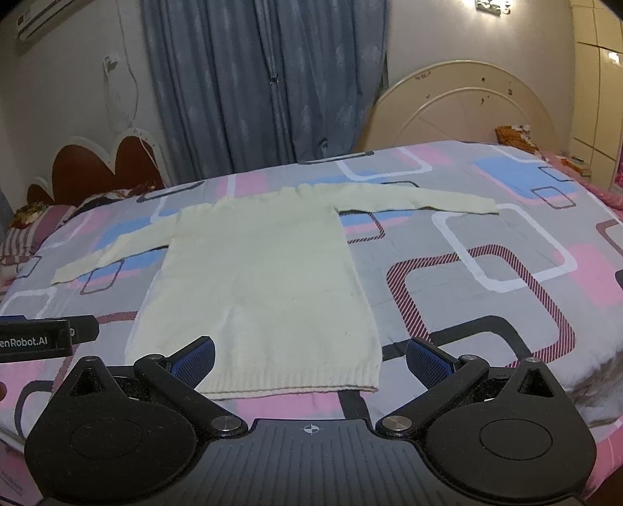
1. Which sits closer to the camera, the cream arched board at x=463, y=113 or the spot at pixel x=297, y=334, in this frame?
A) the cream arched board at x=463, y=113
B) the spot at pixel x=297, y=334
B
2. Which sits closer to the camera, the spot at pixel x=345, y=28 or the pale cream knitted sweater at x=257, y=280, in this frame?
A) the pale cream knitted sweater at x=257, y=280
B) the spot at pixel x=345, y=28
A
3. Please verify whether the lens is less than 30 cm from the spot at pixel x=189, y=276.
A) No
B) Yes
A
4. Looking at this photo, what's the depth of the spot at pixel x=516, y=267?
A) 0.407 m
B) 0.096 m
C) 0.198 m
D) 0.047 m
A
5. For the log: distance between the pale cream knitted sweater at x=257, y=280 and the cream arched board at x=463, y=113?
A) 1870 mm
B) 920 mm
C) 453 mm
A
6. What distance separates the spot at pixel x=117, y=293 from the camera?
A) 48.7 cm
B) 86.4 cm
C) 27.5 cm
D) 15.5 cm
A
